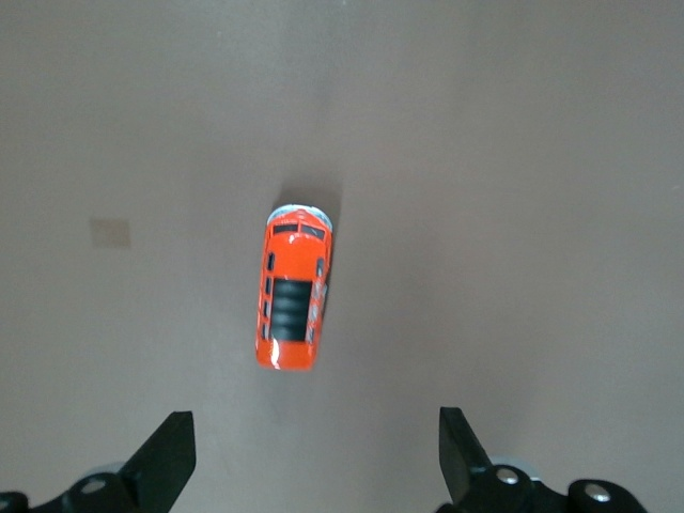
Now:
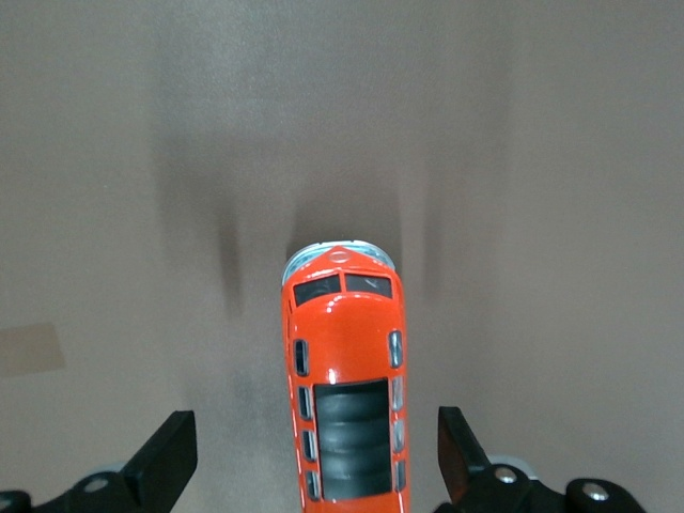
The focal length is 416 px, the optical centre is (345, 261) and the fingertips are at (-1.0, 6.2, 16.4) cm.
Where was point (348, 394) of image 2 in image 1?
[292, 284]
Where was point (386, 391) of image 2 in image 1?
[310, 288]
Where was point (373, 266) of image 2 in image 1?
[318, 223]
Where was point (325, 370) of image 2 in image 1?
[282, 270]
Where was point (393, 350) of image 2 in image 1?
[319, 267]
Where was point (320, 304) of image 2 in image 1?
[285, 237]
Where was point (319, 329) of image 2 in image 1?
[282, 249]
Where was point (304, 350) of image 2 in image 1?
[273, 258]
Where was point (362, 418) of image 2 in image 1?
[297, 298]
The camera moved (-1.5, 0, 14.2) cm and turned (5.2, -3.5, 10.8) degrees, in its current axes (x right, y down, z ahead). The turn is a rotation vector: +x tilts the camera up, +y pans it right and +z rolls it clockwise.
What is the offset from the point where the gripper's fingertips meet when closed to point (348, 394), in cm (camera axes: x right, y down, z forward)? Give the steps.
In image 1: (292, 284)
Lens distortion: small
Without the rotation = (292, 284) rotated by (-5.2, 3.5, -10.8) degrees = (326, 329)
Disparity in y = 329 - 394 = -65 px
Pixels from centre = 329 - 261 = 68 px
Depth = (focal length × move down - pixels from centre × move ahead) / disparity = (416 × 0 - 68 × 14.2) / (-65) = (0 - 965.6) / (-65) = -965.6 / (-65) = 14.9 cm
Right of the camera = (x - centre x) × depth / focal length = (348 - 345) × 14.9 / 416 = 0.1 cm
Down from the camera = (y - centre y) × depth / focal length = (394 - 261) × 14.9 / 416 = 4.8 cm
Offset = (right, down, depth) - fingertips = (0.1, 4.8, 14.9) - (-1.0, 6.2, 16.4) = (1.1, -1.4, -1.5) cm
Between the fingers? maybe
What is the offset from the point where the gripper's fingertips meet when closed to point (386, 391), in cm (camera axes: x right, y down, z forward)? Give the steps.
In image 1: (310, 288)
Lens distortion: small
Without the rotation = (310, 288) rotated by (-5.2, 3.5, -10.8) degrees = (344, 330)
Disparity in y = 330 - 391 = -61 px
Pixels from centre = 330 - 261 = 69 px
Depth = (focal length × move down - pixels from centre × move ahead) / disparity = (416 × 0 - 69 × 14.2) / (-61) = (0 - 979.8) / (-61) = -979.8 / (-61) = 16.1 cm
Right of the camera = (x - centre x) × depth / focal length = (386 - 345) × 16.1 / 416 = 1.6 cm
Down from the camera = (y - centre y) × depth / focal length = (391 - 261) × 16.1 / 416 = 5.0 cm
Offset = (right, down, depth) - fingertips = (1.6, 5.0, 16.1) - (-1.0, 6.2, 16.4) = (2.6, -1.2, -0.3) cm
Between the fingers? maybe
